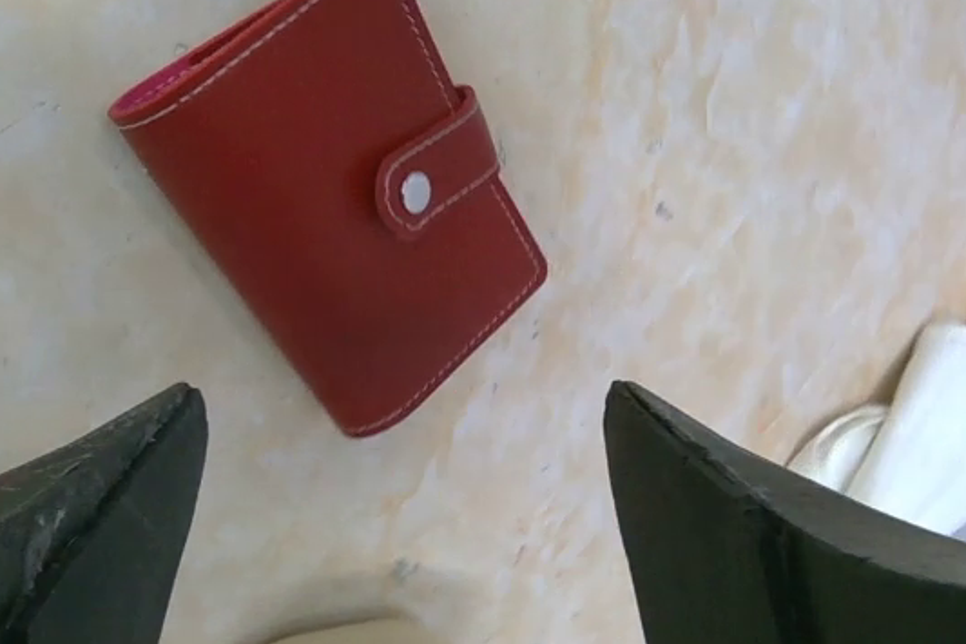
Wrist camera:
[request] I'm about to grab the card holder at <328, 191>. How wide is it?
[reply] 7.4 cm
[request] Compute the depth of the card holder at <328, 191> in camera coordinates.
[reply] 17.5 cm
